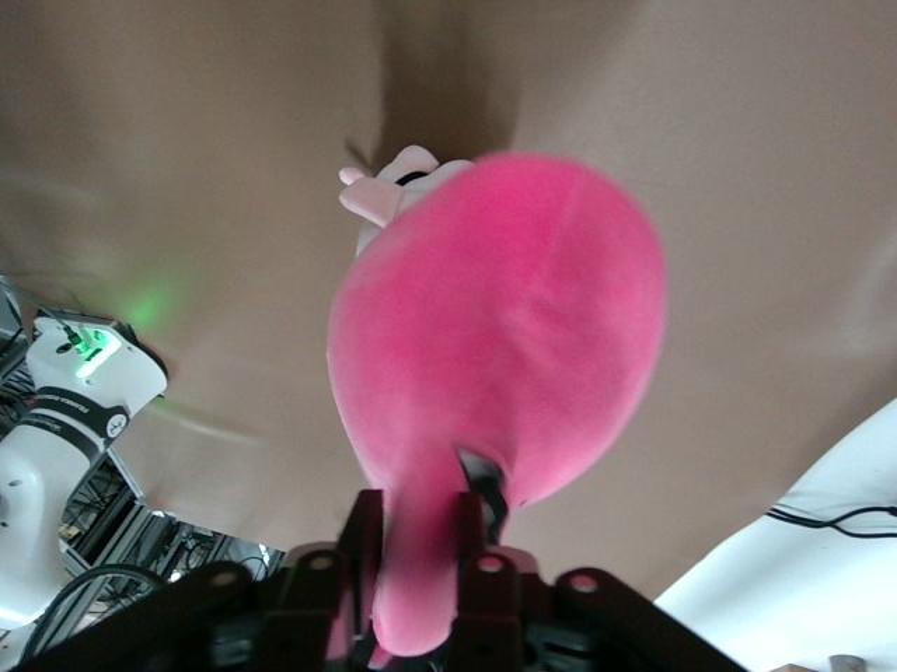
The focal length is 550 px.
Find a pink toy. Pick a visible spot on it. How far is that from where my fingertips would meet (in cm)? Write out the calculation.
Where the fingertips would meet: at (418, 547), depth ~ 16.4 cm
Pink toy: at (496, 321), depth ~ 16.7 cm
Ahead = object depth - fingertip depth = 16.7 - 16.4 = 0.3 cm
Right of the fingertips ~ 2.4 cm
Down from the fingertips ~ -6.9 cm
Total distance = sqrt(ahead**2 + right**2 + down**2) = sqrt(0.3**2 + 2.4**2 + (-6.9)**2) = 7.3 cm
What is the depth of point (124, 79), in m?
0.524
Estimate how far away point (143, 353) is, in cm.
86.5
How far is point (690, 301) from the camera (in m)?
0.559
